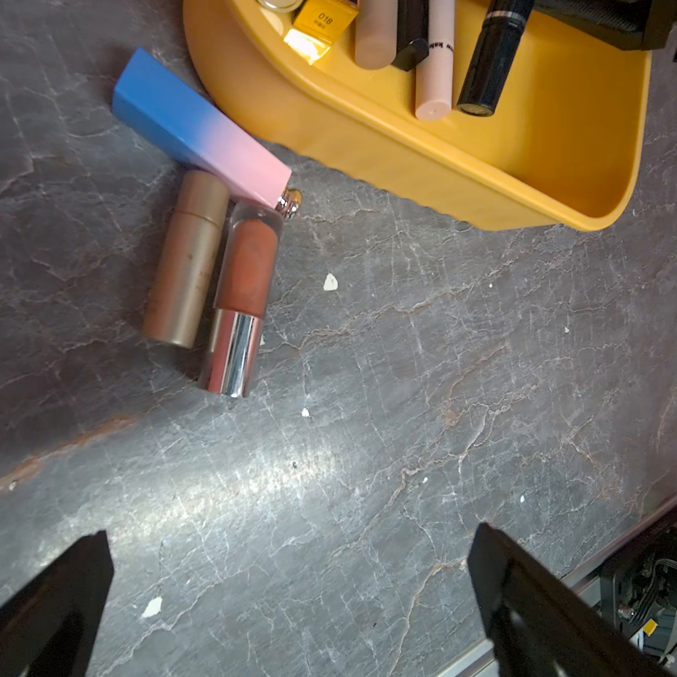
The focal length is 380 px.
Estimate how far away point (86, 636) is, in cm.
8.5
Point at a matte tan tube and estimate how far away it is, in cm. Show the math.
Position in the image: (372, 26)
Edge pixels: (355, 33), (397, 35)
Apparent size = √((397 - 355)² + (35 - 33)²) = 42 px
Physical size ≈ 2.0 cm
Depth = focal length × physical size / apparent size = 380 × 2.0 / 42 = 18.1 cm
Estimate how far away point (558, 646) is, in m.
0.066
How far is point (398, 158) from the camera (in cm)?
15.9
